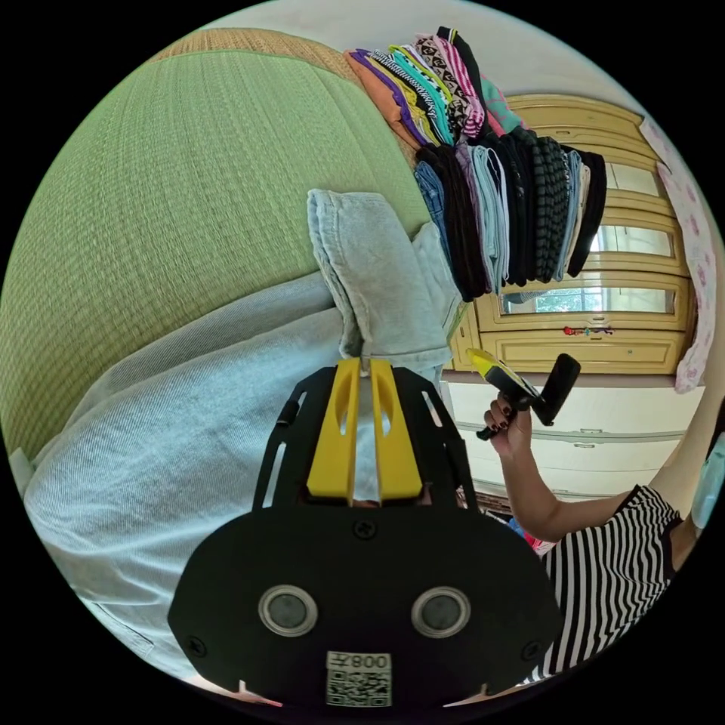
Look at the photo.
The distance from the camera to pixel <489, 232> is 33.3 centimeters.
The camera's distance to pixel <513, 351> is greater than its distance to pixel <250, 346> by 97.1 centimeters.
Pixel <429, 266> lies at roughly 31.2 centimeters from the camera.
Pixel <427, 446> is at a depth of 7.4 centimeters.
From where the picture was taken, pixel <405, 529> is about 4.6 centimeters away.
